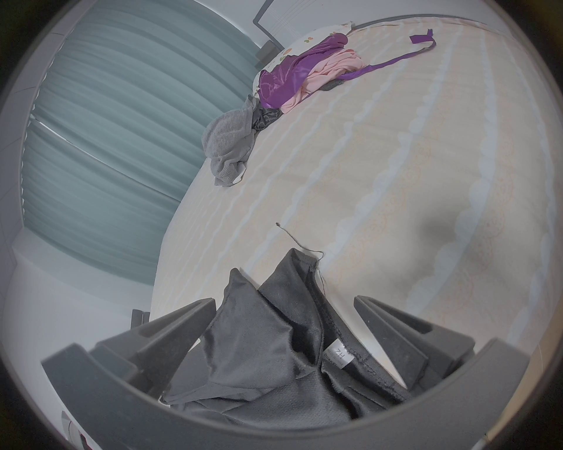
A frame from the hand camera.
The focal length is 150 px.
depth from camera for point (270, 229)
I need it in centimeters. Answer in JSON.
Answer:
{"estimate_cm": 19.8}
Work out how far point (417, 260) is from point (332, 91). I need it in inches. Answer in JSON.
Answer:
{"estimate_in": 12.8}
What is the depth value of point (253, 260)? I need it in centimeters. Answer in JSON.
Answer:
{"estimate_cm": 19.8}
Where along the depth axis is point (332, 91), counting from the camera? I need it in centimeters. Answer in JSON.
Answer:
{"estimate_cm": 23.0}
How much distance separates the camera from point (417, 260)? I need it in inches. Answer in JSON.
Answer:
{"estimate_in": 3.2}
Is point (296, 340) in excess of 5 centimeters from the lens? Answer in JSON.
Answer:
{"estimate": true}
